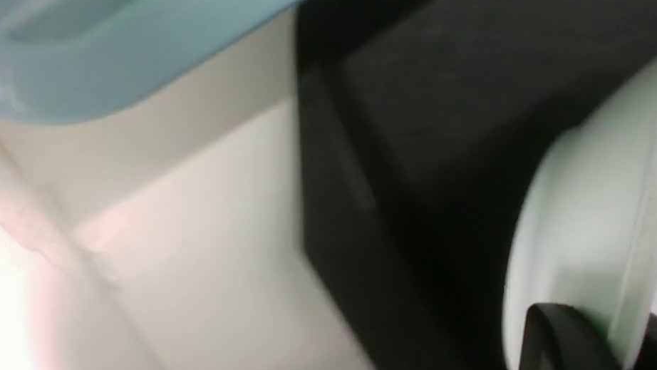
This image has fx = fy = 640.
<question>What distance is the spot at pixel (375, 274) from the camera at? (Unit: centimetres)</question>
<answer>20.8</answer>
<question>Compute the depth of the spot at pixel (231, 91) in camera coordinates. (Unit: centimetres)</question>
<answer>20.9</answer>
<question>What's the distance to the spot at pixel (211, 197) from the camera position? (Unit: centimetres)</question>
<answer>21.7</answer>
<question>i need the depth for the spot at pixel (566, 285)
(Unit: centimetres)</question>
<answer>12.2</answer>
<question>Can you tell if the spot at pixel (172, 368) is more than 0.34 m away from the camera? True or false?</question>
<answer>false</answer>
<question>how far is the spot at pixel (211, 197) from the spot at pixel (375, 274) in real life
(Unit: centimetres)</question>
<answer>6.1</answer>
